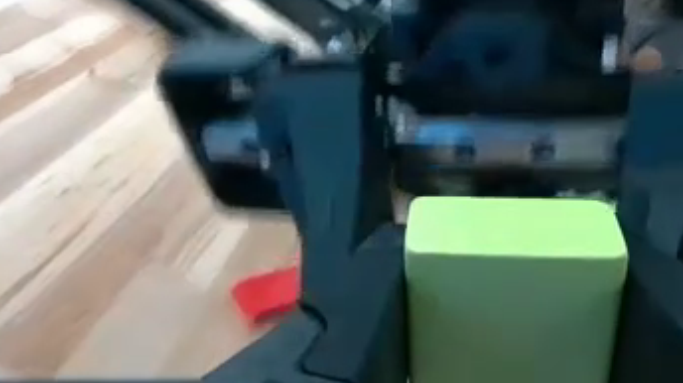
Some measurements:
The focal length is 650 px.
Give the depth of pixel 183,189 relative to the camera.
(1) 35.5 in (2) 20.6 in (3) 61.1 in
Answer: 2
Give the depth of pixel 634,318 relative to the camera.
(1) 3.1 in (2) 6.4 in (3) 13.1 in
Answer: 1
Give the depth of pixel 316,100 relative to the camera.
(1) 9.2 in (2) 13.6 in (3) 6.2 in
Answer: 3
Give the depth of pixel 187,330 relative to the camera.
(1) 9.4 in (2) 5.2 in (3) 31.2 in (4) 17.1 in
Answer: 4
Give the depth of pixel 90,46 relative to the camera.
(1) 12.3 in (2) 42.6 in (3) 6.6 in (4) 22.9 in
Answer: 4
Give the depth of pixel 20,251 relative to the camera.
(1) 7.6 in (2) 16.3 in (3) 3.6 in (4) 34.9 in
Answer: 2
